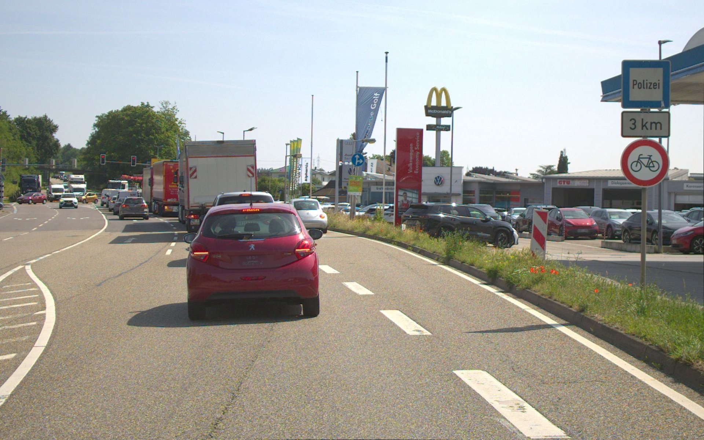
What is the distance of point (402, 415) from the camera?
880cm

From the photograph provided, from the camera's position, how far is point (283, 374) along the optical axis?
10.8 meters

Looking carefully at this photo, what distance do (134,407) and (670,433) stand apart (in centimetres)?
390

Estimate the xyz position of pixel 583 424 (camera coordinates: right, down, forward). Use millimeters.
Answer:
(1562, 1391, 8407)

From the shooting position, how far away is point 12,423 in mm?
8731

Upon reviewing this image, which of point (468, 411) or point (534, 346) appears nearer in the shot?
point (468, 411)

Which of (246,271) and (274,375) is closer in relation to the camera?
(274,375)

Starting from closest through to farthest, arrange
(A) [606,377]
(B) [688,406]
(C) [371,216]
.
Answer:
1. (B) [688,406]
2. (A) [606,377]
3. (C) [371,216]

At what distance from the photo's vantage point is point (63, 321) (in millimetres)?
16339

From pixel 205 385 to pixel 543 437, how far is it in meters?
3.36

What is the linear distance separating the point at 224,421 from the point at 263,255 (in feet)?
22.3

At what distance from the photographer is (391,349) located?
41.3 feet

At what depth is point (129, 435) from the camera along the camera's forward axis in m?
8.21

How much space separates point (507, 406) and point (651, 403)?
1.05m

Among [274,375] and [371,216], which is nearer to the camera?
[274,375]

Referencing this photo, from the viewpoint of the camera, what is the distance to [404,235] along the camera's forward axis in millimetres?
41768

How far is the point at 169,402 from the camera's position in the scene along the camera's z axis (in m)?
9.39

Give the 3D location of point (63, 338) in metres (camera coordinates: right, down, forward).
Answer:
(-3.25, 1.39, 14.27)

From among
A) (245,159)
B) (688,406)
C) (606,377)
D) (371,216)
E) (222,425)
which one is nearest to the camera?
(222,425)

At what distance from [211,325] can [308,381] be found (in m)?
5.18

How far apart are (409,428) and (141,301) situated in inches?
455

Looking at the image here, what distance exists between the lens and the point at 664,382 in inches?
397

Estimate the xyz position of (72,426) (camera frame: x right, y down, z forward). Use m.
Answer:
(-1.90, 1.43, 8.58)
